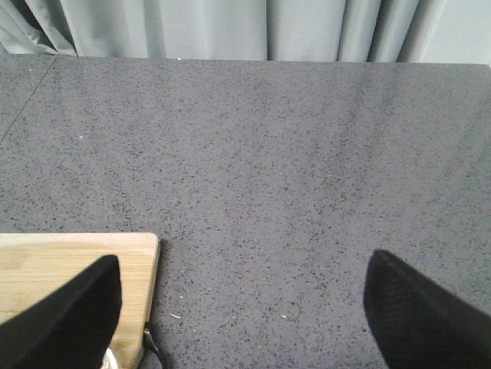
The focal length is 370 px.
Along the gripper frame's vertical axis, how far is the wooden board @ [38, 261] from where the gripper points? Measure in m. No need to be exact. The gripper should go 0.11 meters down.
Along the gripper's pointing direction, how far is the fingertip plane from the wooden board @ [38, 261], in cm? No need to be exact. Something like 18 centimeters.
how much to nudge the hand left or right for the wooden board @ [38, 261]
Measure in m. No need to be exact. It comes to 0.18 meters to the left.
